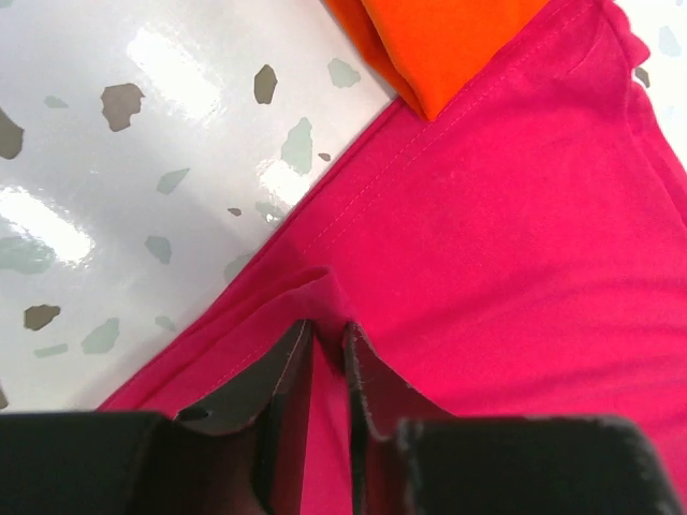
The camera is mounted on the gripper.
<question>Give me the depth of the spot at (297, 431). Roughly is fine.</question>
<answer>4 in</answer>
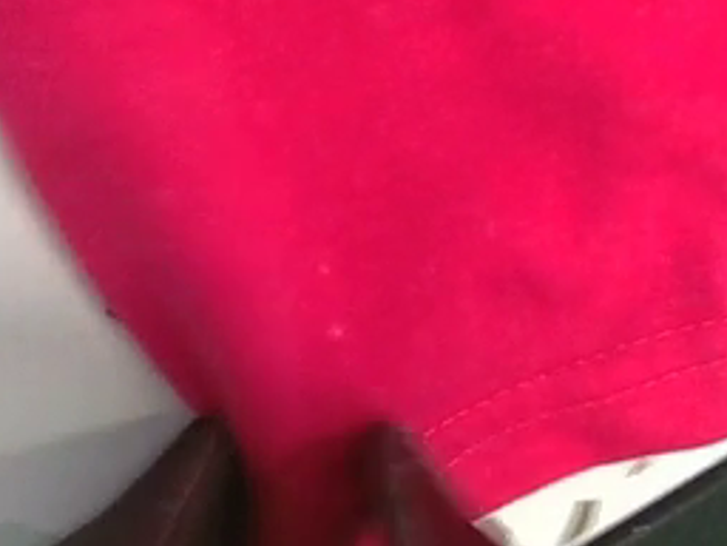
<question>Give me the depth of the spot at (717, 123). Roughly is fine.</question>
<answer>6 in</answer>
